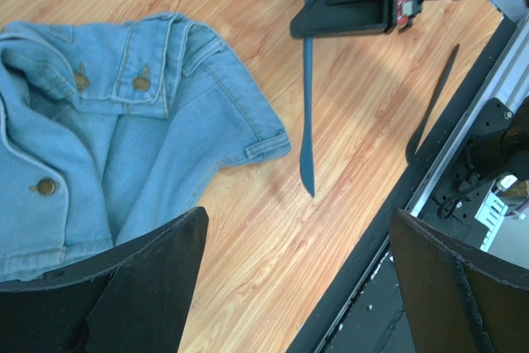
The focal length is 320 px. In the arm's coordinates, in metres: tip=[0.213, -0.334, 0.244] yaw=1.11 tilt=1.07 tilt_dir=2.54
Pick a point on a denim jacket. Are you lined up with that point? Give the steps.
Denim jacket: at (89, 129)
Where the gripper would land, going straight down: (247, 228)
Error right in the picture ≈ -0.165 m
Error up in the picture ≈ 0.094 m
Picture right, in the arm's axes = (cos(yaw), sin(yaw)) = (cos(1.11), sin(1.11)) = (0.445, 0.896)
Picture up, in the arm's axes = (-sin(yaw), cos(yaw)) = (-0.896, 0.445)
Move = error right × picture right + error up × picture up = -0.165 × (0.445, 0.896) + 0.094 × (-0.896, 0.445) = (-0.158, -0.106) m
New position = tip + move = (0.213, -0.334) + (-0.158, -0.106) = (0.055, -0.440) m
Length of the move = √((-0.158)² + (-0.106)²) = 0.190 m
Lined up (within 0.02 m)? 0.190 ≥ 0.02, so no
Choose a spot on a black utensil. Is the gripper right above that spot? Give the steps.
Black utensil: at (434, 96)
Where the gripper would land, going straight down: (247, 228)
Error right in the picture ≈ 0.261 m
Error up in the picture ≈ 0.193 m
Picture right, in the arm's axes = (cos(yaw), sin(yaw)) = (cos(1.11), sin(1.11)) = (0.445, 0.896)
Picture up, in the arm's axes = (-sin(yaw), cos(yaw)) = (-0.896, 0.445)
Move = error right × picture right + error up × picture up = 0.261 × (0.445, 0.896) + 0.193 × (-0.896, 0.445) = (-0.057, 0.320) m
New position = tip + move = (0.213, -0.334) + (-0.057, 0.320) = (0.156, -0.014) m
Length of the move = √((-0.057)² + 0.320²) = 0.325 m
Lined up (within 0.02 m)? 0.325 ≥ 0.02, so no
